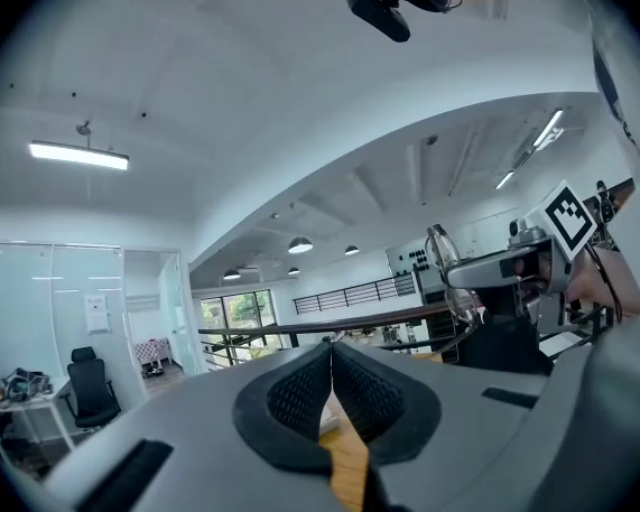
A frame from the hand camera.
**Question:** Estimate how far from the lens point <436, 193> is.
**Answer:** 5273 mm

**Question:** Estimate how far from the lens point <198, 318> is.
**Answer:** 4447 mm

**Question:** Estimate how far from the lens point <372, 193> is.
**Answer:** 4917 mm

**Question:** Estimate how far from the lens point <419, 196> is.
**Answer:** 5311 mm

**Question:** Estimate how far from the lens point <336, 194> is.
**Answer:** 4503 mm

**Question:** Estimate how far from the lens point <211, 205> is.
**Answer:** 2205 mm

